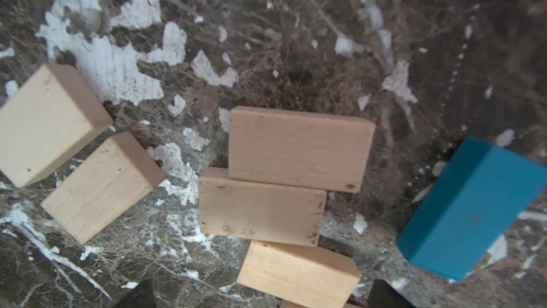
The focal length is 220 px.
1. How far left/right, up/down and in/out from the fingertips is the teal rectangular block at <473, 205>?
9.2 cm to the right, then 3.1 cm up, then 1.7 cm forward
